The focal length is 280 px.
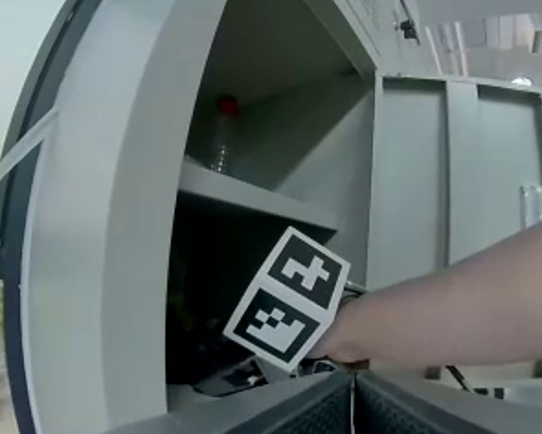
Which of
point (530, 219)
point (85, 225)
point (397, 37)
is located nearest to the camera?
point (85, 225)

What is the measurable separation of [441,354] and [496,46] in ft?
20.15

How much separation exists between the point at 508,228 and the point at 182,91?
0.37 meters

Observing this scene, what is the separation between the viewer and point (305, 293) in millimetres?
193

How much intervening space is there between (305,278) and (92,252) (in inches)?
5.49

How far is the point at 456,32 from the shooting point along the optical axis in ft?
11.48

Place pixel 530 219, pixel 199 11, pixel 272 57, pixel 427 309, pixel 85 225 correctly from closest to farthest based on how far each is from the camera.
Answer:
1. pixel 85 225
2. pixel 199 11
3. pixel 427 309
4. pixel 530 219
5. pixel 272 57

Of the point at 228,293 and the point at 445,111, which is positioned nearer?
the point at 445,111

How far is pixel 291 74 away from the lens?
0.41 meters

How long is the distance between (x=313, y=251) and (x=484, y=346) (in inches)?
6.30

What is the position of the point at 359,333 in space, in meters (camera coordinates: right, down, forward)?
(0.072, 0.100, 0.215)

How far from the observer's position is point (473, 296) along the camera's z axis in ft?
0.54

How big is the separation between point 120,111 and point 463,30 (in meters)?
5.66

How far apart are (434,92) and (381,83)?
0.247 ft

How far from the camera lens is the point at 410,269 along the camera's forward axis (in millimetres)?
298

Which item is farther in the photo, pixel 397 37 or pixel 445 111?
pixel 397 37

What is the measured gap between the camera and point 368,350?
0.21m

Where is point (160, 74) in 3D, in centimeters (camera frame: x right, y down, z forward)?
(-5.4, -6.6, 12.6)

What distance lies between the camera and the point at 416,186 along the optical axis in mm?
313

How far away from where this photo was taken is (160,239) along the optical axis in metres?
0.13

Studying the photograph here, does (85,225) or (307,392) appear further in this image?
(85,225)

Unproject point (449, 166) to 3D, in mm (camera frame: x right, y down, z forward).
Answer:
(218, -68, 296)

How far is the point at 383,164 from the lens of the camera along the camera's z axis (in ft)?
1.10
